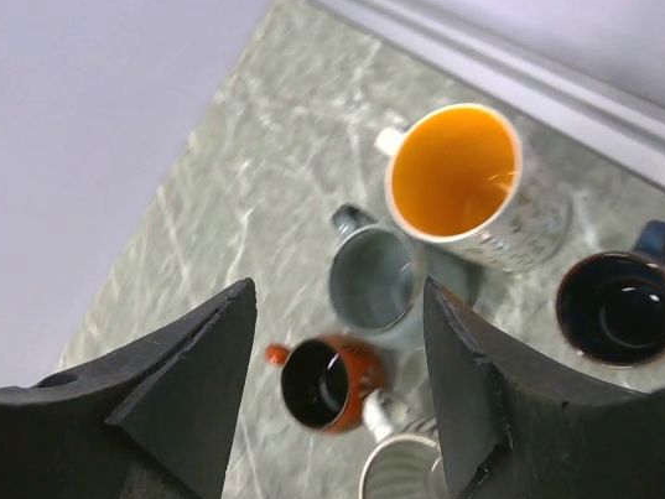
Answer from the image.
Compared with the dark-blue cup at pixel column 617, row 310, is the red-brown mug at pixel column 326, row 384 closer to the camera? no
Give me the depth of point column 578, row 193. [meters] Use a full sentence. Seen from the camera, point column 578, row 193 lies at a depth of 0.353 m.
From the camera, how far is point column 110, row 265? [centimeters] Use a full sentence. Point column 110, row 265 is at a depth of 75.8 cm.
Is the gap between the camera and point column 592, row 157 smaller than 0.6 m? yes
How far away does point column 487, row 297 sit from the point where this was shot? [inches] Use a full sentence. The camera is separated from point column 487, row 297 by 15.1 in.
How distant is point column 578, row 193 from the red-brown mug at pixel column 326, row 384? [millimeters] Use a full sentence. Taking depth into account, the red-brown mug at pixel column 326, row 384 and point column 578, row 193 are 265 mm apart.
